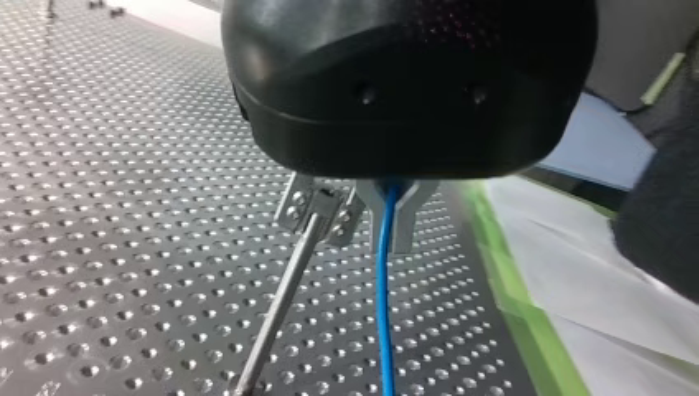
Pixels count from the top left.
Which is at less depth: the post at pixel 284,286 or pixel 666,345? post at pixel 284,286
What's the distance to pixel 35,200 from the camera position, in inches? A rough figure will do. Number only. 12
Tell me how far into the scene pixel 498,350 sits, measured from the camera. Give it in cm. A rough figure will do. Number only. 37
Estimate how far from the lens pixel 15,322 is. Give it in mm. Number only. 235
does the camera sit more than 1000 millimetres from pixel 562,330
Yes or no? no
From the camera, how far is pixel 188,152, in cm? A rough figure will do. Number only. 45
